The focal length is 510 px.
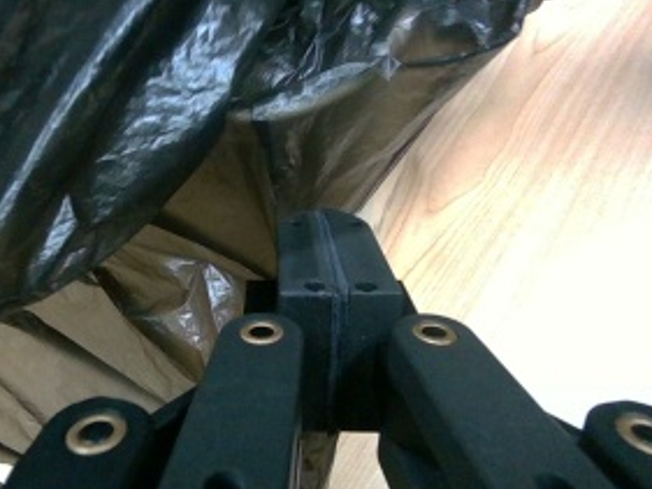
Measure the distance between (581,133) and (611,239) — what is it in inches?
2.46

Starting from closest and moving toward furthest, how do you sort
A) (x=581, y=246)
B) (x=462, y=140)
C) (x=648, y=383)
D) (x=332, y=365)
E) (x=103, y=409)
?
(x=103, y=409) < (x=332, y=365) < (x=648, y=383) < (x=581, y=246) < (x=462, y=140)

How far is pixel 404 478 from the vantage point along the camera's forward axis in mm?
75

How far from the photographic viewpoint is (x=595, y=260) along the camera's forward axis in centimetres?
22.9

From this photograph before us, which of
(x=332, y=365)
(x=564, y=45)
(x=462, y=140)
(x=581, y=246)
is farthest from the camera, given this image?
(x=564, y=45)

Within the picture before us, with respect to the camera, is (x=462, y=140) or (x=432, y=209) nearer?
(x=432, y=209)

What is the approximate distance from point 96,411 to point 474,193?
0.716 feet

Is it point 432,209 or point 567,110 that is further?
point 567,110

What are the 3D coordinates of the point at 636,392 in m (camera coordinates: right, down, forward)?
(0.115, 0.055, 0.201)

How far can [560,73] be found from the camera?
0.944 ft

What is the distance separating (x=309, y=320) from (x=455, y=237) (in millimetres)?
167

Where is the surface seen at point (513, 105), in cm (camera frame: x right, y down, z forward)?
(9.8, -7.4, 27.7)

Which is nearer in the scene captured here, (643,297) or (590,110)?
(643,297)

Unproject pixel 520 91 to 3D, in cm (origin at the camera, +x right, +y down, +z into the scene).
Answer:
(10.4, -8.3, 28.2)

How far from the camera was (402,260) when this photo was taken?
23.0 cm

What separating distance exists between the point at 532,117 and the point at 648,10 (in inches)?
4.52

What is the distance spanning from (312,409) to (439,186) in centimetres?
18.4

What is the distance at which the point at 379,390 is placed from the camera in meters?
0.08

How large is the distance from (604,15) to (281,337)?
12.95 inches

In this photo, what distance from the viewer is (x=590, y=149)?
0.855 ft

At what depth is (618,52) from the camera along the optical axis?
11.60 inches

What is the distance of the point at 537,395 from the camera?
0.20m

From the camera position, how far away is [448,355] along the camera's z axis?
2.78 inches
